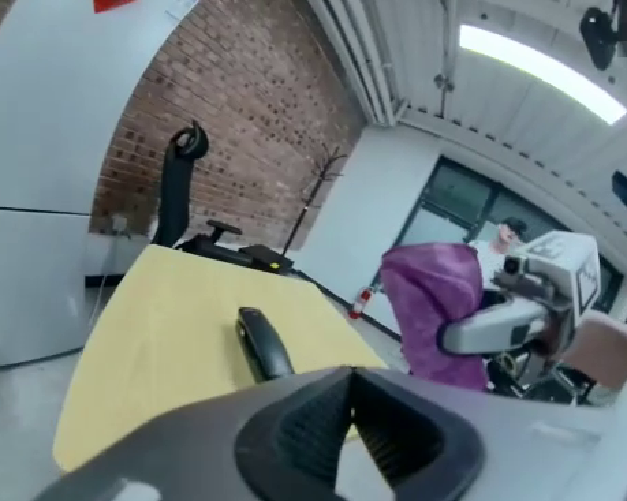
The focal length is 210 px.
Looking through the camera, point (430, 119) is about 2.20 m away.
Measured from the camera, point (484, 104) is 1.47 m away.
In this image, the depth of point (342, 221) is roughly 2.89 m.
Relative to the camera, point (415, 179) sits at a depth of 2.44 m.
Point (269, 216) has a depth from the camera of 2.25 m.
